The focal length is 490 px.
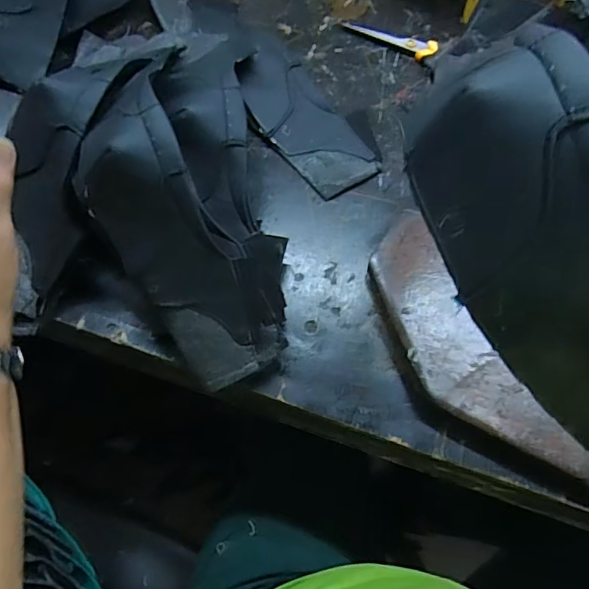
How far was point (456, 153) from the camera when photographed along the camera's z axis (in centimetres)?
21.6

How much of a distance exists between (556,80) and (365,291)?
24.8cm

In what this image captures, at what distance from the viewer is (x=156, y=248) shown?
367mm

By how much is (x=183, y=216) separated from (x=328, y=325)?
14.9 centimetres

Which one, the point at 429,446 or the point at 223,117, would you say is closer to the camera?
the point at 429,446

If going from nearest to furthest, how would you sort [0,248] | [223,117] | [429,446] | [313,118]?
[0,248]
[429,446]
[223,117]
[313,118]

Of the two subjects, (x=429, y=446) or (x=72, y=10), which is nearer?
(x=429, y=446)

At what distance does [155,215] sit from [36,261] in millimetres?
137

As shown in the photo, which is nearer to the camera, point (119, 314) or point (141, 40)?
point (119, 314)

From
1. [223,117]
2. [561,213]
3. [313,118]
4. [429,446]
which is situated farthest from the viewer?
[313,118]

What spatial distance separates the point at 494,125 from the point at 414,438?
24.5 centimetres

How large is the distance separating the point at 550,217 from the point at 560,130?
34 mm

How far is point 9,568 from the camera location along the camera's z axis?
0.31 meters

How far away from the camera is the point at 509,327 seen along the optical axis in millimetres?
228

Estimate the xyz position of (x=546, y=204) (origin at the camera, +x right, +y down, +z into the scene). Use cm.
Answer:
(10.3, -3.6, 20.0)

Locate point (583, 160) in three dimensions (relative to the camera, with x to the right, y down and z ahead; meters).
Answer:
(0.112, -0.052, 0.191)

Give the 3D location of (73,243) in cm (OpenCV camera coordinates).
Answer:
(-17.8, -4.1, 39.7)

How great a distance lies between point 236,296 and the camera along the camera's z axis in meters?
0.37

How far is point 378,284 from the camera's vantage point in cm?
41.3

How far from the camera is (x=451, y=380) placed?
1.219 feet

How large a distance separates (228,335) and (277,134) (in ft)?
0.73

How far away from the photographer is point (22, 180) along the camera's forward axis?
410 millimetres

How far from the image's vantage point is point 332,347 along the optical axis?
406 millimetres
